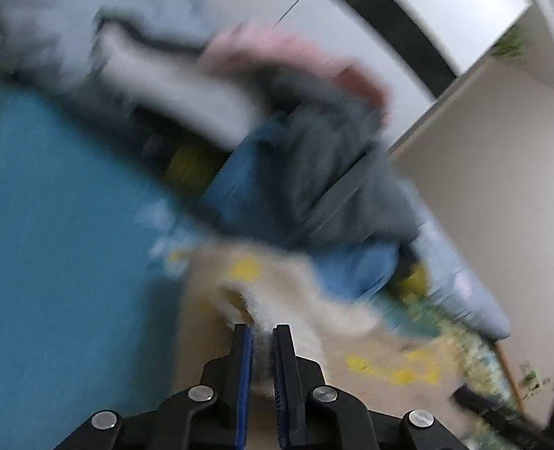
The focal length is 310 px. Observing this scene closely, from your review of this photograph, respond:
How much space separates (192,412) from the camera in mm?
65

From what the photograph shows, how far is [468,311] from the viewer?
2.273ft

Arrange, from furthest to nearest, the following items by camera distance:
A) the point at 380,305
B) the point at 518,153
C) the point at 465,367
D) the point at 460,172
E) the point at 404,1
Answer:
the point at 460,172 > the point at 518,153 > the point at 404,1 > the point at 465,367 > the point at 380,305

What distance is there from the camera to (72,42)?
250 mm

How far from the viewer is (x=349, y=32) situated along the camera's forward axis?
145.7cm

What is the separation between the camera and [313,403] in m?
0.073

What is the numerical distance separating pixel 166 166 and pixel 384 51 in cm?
171.6

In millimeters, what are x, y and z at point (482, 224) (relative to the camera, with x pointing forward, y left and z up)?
(2281, -1775, 42)

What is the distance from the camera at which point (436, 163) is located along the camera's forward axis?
9.785 feet

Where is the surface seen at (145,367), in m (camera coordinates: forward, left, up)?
(0.166, 0.080, -0.087)

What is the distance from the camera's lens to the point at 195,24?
3.148 ft

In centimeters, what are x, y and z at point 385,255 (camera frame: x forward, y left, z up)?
(39.8, -14.4, -3.8)

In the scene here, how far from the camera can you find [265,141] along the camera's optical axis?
0.296 m

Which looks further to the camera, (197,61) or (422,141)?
(422,141)

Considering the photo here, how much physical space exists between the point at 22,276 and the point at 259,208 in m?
0.213

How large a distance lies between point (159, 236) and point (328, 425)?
226 millimetres

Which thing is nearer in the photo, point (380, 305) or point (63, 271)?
point (63, 271)

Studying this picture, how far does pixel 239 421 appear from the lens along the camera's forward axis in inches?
2.63

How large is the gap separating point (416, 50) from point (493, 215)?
1.536 m

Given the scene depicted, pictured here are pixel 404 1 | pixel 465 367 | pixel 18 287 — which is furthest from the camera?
pixel 404 1

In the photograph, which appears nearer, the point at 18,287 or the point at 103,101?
the point at 18,287

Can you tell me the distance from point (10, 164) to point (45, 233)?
8.0cm

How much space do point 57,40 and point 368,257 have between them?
0.452 m
